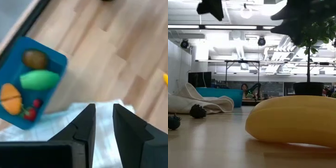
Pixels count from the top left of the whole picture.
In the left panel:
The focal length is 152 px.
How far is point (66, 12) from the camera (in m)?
0.43
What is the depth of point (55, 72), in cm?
40.9
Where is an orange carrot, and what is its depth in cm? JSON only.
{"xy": [10, 98], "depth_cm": 35.5}
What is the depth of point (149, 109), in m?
0.42
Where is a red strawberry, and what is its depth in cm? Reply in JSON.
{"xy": [32, 110], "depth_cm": 36.3}
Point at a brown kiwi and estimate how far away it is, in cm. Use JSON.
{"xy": [34, 58], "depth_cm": 36.2}
